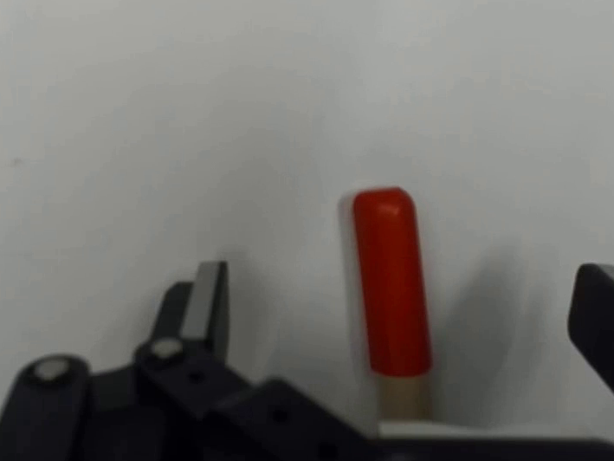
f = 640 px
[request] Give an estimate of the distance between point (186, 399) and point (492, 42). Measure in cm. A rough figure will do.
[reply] 13 centimeters
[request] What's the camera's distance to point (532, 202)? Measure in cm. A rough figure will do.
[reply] 18 centimeters
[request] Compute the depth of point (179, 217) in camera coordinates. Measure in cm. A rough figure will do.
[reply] 16 centimeters
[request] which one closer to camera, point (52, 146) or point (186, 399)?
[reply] point (186, 399)
